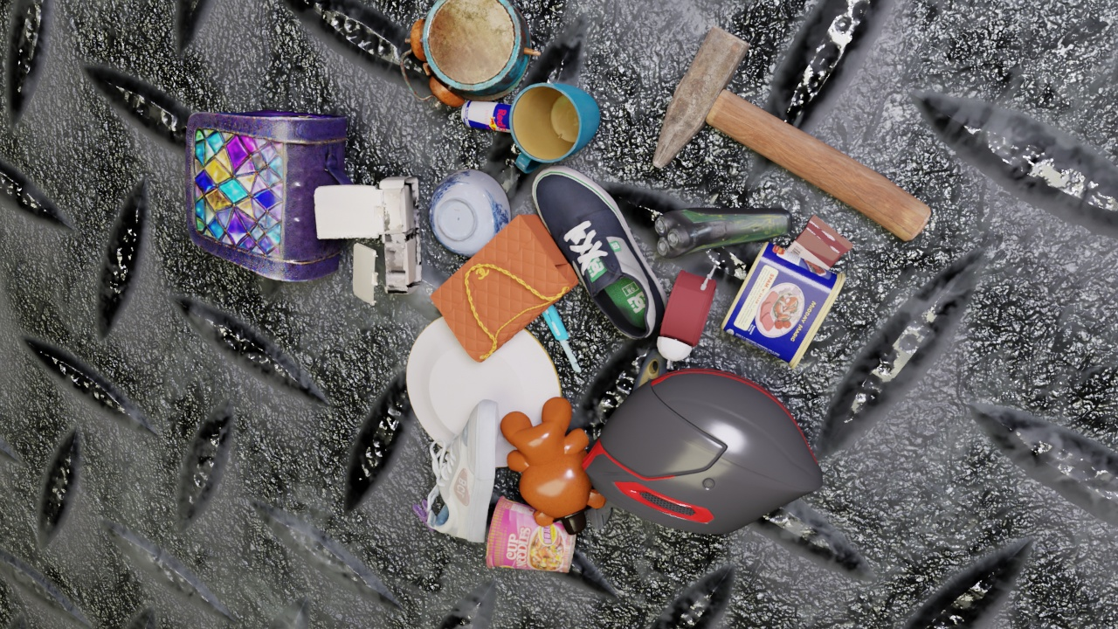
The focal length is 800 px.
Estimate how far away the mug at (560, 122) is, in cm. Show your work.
Edges: (509, 126), (598, 126)
Physical size ~ 10.1 cm
Size in pixels = 598 - 509 = 89 px
Distance = focal length * physical size / size in pixels = 800 * 10.1 / 89 = 90.8 cm
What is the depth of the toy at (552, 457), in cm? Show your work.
Edges: (543, 405), (585, 526)
Physical size ~ 16.6 cm
Size in pixels = sqrt((585 - 543)**2 + (526 - 405)**2) = 128 px
Distance = focal length * physical size / size in pixels = 800 * 16.6 / 128 = 103.8 cm
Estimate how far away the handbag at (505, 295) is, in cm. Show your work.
Edges: (450, 328), (555, 242)
Physical size ~ 16.9 cm
Size in pixels = sqrt((555 - 450)**2 + (328 - 242)**2) = 136 px
Distance = focal length * physical size / size in pixels = 800 * 16.9 / 136 = 99.4 cm
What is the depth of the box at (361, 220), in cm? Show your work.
Edges: (367, 185), (368, 303)
Physical size ~ 14.2 cm
Size in pixels = sqrt((368 - 367)**2 + (303 - 185)**2) = 118 px
Distance = focal length * physical size / size in pixels = 800 * 14.2 / 118 = 96.3 cm
